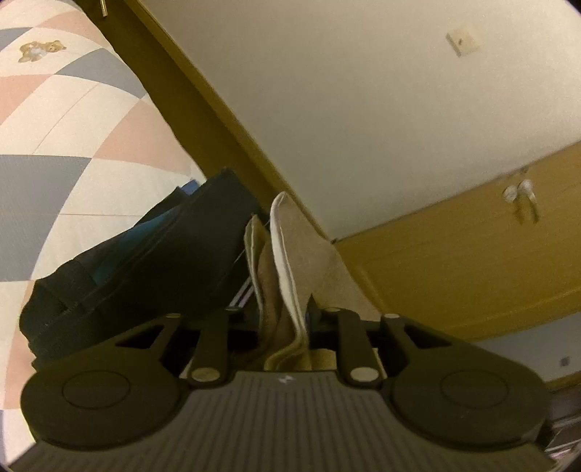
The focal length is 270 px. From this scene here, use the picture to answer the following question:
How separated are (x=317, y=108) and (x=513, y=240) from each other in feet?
3.19

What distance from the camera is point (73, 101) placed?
0.21 m

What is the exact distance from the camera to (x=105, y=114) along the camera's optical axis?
24.2cm

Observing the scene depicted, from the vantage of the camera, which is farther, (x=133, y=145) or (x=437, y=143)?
(x=437, y=143)

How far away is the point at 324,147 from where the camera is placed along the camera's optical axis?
110.4 cm

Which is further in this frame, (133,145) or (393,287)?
(393,287)

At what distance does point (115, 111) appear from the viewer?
25.5 centimetres

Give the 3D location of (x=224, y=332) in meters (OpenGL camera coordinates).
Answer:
(-0.020, -0.035, -0.081)

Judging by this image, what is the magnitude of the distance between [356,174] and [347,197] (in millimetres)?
129

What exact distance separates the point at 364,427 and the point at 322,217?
4.299 ft

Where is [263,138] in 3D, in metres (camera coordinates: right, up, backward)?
(-0.108, 0.407, -1.215)

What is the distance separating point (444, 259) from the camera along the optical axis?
98.6 centimetres

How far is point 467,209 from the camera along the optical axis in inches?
33.04

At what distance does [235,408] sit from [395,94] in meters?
1.02

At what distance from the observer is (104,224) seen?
220mm

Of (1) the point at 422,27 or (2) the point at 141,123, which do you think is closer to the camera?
(2) the point at 141,123

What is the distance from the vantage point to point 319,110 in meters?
1.01

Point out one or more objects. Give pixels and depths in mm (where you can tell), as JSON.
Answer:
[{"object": "folded tan garment", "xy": [290, 261]}, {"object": "patchwork bedspread", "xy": [73, 120], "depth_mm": 206}]
